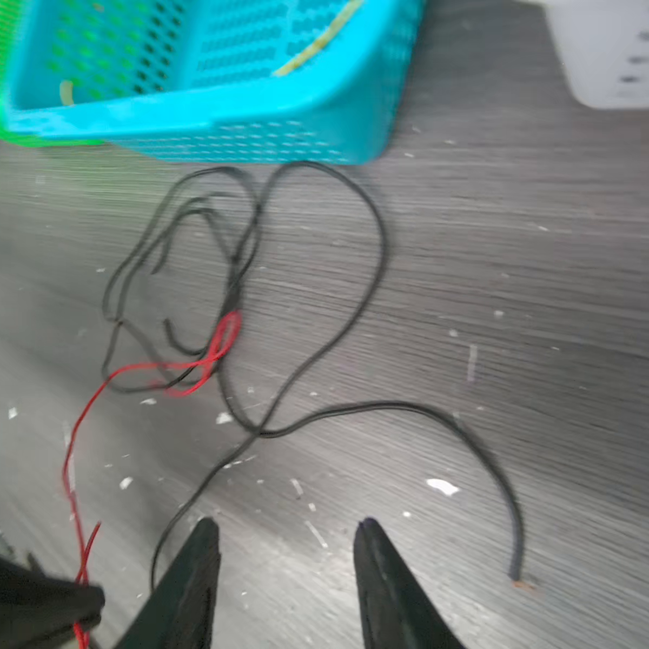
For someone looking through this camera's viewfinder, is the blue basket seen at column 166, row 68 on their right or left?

left

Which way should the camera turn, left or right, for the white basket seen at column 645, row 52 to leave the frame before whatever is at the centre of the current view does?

left

